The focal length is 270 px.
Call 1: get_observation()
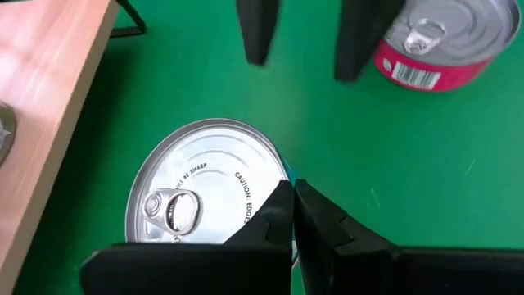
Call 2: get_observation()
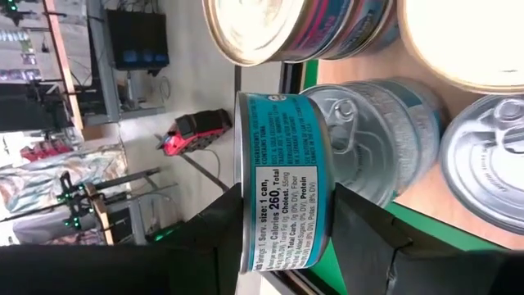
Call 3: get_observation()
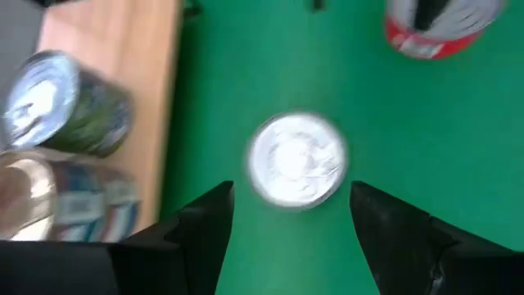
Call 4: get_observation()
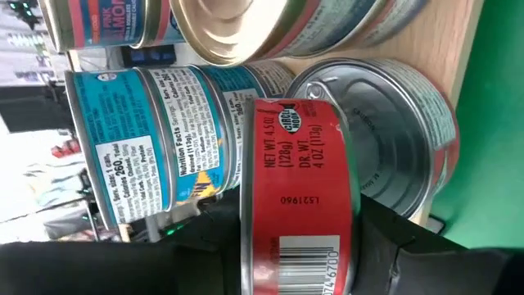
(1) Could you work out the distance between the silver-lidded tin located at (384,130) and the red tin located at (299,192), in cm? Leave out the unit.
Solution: 5.3
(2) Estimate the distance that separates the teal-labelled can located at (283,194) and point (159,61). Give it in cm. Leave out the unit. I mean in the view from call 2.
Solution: 265.9
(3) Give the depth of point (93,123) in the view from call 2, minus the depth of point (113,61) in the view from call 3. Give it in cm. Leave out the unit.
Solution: 232.8
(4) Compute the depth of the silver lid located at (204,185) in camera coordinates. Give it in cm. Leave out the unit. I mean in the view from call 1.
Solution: 12.1
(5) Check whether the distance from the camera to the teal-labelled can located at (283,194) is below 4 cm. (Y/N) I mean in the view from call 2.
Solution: N.
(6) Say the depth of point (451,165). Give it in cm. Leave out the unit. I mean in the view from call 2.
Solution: 16.5
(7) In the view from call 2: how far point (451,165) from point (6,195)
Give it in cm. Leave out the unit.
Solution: 428.1
